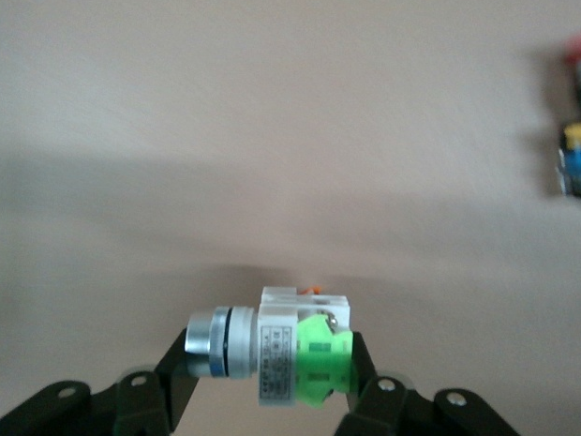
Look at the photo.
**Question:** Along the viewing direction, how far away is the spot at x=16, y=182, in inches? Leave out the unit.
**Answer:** 7.7

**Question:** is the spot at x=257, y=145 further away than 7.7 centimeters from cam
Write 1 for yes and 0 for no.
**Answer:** 1

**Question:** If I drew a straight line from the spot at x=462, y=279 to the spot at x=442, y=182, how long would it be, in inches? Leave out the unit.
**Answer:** 2.2

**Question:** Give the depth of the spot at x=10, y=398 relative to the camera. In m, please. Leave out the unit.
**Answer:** 0.213

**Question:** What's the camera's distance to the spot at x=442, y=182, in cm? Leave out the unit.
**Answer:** 19.1

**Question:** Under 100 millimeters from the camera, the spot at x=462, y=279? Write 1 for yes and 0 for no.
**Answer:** 0

